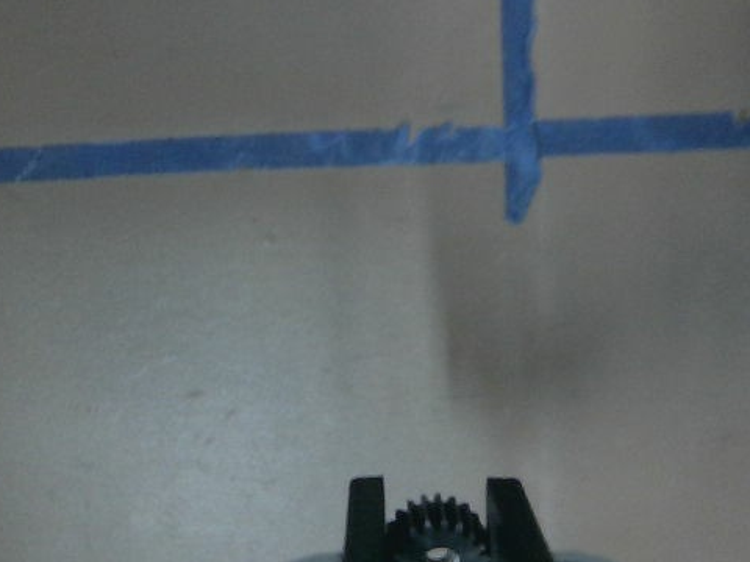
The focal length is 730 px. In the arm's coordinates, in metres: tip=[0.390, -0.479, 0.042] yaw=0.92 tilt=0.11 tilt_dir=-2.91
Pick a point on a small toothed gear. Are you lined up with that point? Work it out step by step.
Small toothed gear: pixel (438, 558)
Where the gripper would land: (438, 457)
Error right in the picture ≈ 0.001 m
Error up in the picture ≈ 0.000 m
Picture right, in the arm's axes = (cos(yaw), sin(yaw)) = (cos(0.92), sin(0.92)) = (0.606, 0.796)
Picture up, in the arm's axes = (-sin(yaw), cos(yaw)) = (-0.796, 0.606)
Move = error right × picture right + error up × picture up = 0.001 × (0.606, 0.796) + 0.000 × (-0.796, 0.606) = (0.001, 0.001) m
New position = tip + move = (0.390, -0.479) + (0.001, 0.001) = (0.391, -0.478) m
Length of the move = √(0.001² + 0.001²) = 0.001 m
Lined up (within 0.02 m)? 0.001 < 0.02, so yes
